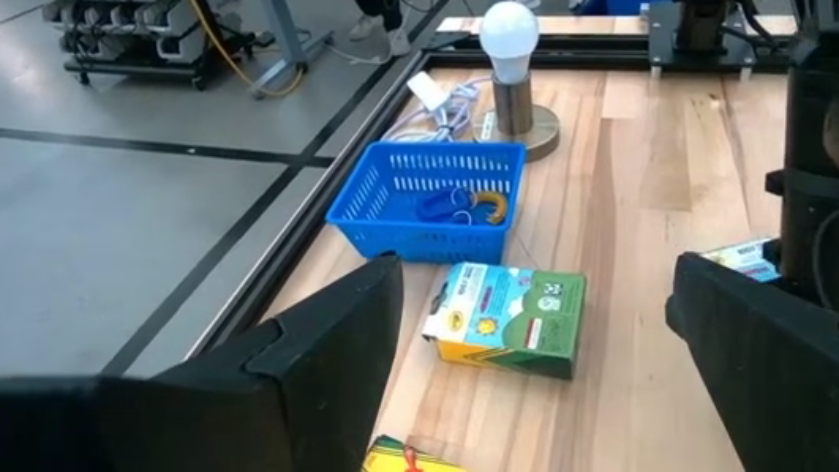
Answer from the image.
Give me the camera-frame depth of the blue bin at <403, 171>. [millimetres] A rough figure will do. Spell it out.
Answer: five hundred five millimetres
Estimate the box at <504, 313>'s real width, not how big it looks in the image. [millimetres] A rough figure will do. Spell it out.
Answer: seventy-five millimetres
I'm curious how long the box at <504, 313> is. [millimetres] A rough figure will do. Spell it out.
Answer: one hundred seven millimetres
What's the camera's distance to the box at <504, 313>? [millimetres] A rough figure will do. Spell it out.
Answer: three hundred sixty-three millimetres
